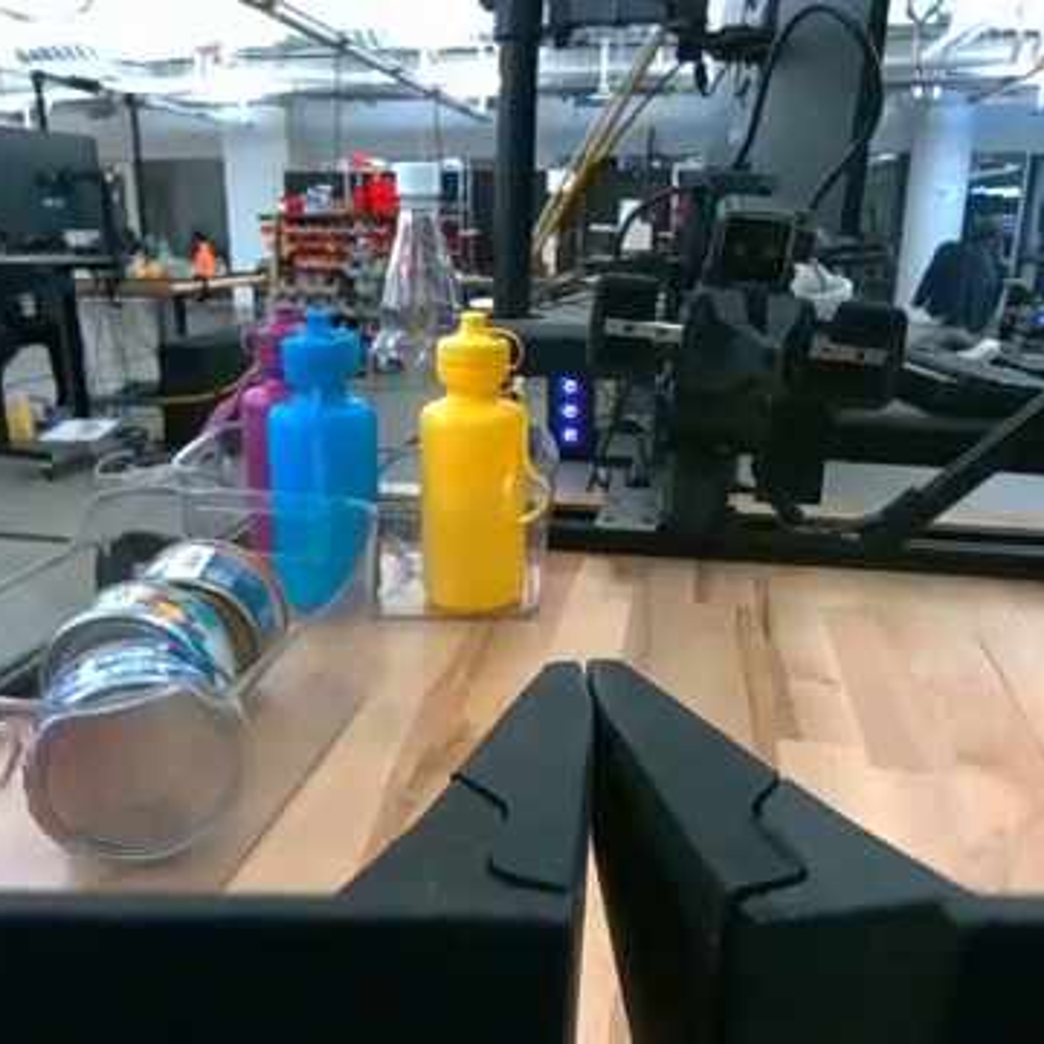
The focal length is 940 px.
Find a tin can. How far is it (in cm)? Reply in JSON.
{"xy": [134, 755], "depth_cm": 36.5}
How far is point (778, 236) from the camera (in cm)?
56.0
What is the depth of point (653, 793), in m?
0.075
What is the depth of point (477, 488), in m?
0.610
